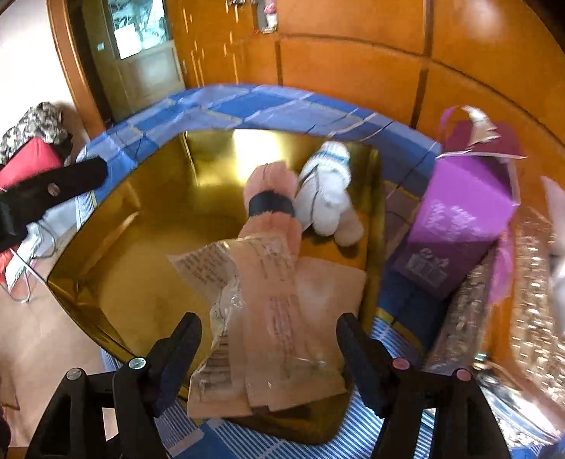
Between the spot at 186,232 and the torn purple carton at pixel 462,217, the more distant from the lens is the spot at 186,232.
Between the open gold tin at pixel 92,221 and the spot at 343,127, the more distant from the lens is the spot at 343,127.
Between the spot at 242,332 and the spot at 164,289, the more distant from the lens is the spot at 164,289.
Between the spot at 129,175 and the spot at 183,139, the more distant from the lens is the spot at 183,139.
